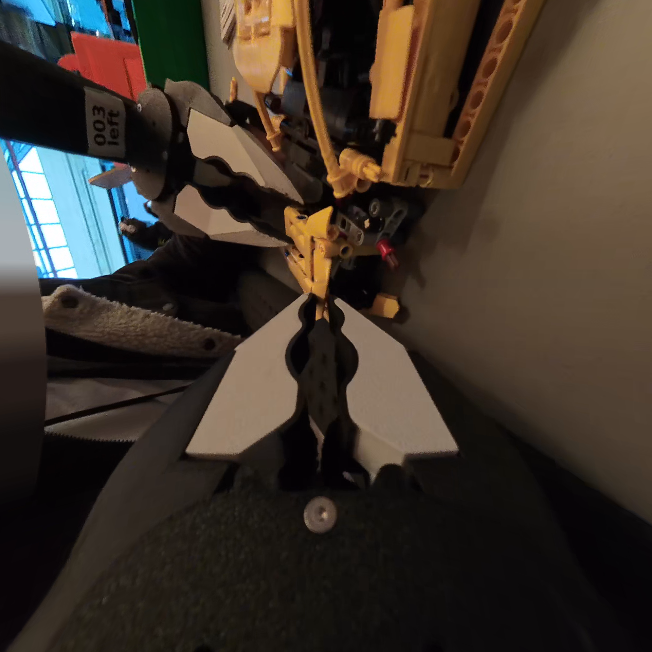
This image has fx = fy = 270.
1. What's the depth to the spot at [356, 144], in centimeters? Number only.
10.2
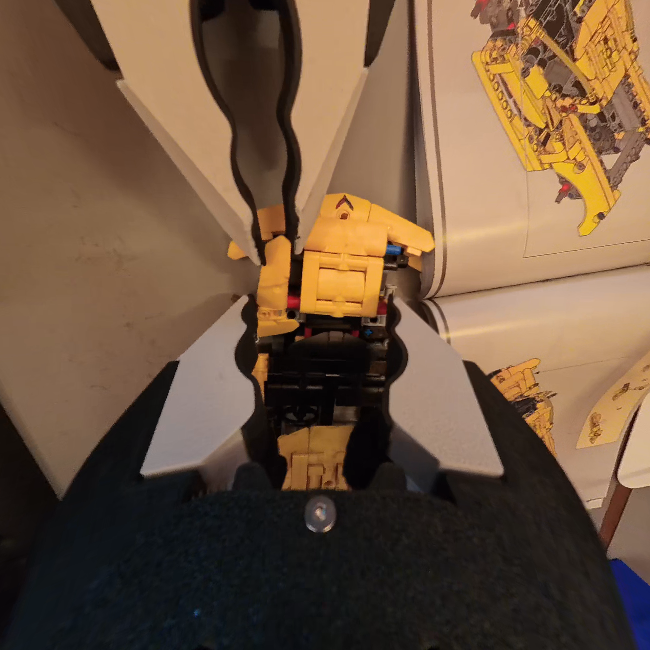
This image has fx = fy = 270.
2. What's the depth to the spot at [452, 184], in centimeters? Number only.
14.7
